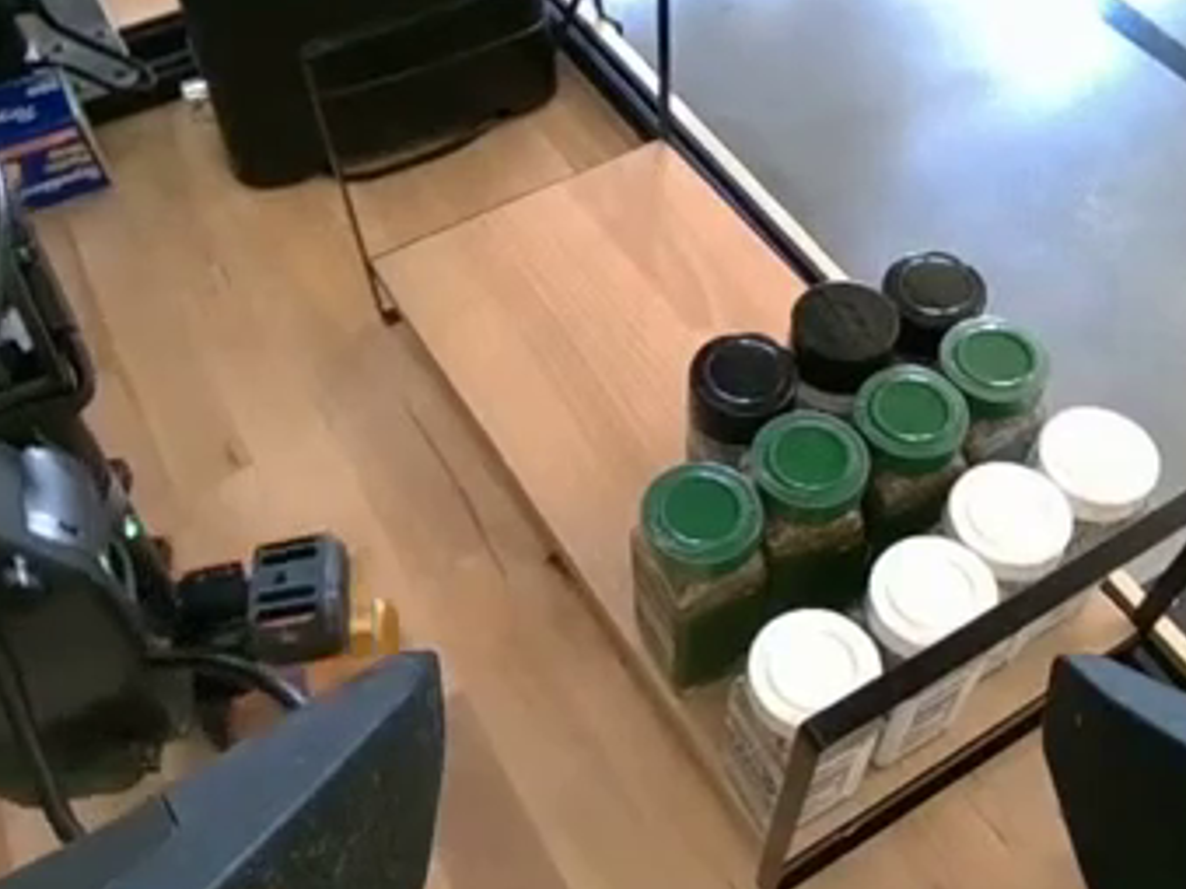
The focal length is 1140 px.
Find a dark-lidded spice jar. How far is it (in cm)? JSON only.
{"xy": [806, 463], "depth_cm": 42.3}
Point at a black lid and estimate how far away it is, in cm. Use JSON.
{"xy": [844, 313], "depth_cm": 46.0}
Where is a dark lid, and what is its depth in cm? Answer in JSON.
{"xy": [939, 288], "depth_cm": 47.3}
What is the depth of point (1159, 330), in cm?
170.8
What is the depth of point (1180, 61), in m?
2.083
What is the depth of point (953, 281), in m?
0.476
